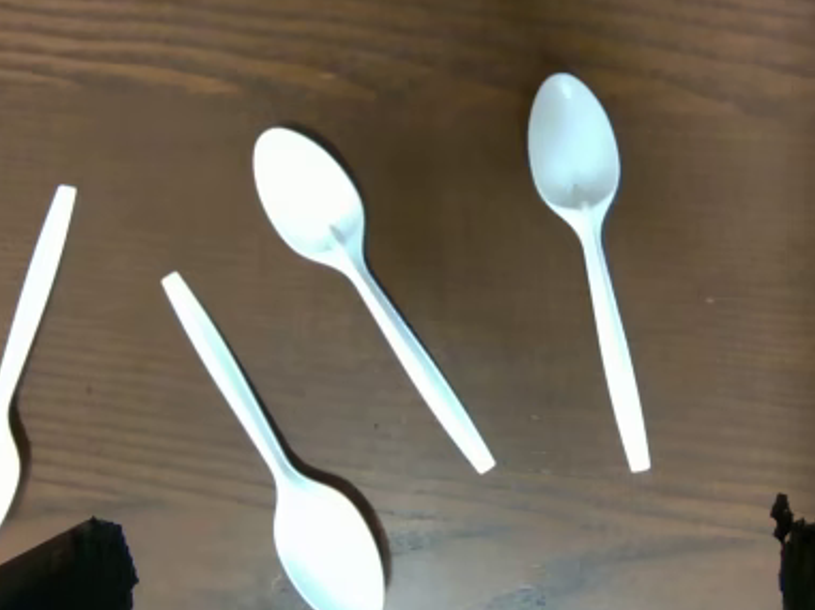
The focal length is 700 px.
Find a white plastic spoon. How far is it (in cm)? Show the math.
Pixel: (574, 150)
Edge pixels: (557, 76), (636, 470)
Size in pixels = √((636 - 557)² + (470 - 76)²) = 402 px
Real size ≈ 17.0 cm
Depth = focal length · real size / size in pixels = 700 · 17.0 / 402 = 29.6 cm
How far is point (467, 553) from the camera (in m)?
0.290
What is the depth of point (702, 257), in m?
0.300
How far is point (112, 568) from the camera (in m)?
0.092
